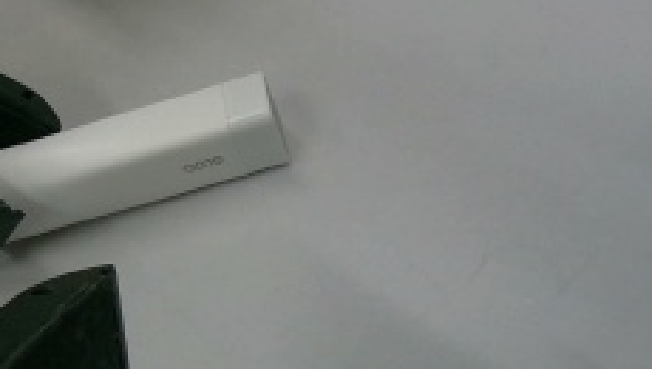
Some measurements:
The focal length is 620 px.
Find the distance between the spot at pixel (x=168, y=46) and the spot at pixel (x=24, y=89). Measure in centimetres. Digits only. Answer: 5.3
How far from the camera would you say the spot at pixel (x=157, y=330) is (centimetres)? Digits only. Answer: 15.0
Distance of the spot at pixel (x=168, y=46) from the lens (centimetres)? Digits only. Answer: 21.8
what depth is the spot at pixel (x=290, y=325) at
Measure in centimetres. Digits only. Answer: 14.3
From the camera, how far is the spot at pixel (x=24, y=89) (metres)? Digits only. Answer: 0.180
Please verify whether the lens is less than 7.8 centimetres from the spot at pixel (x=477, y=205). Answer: no
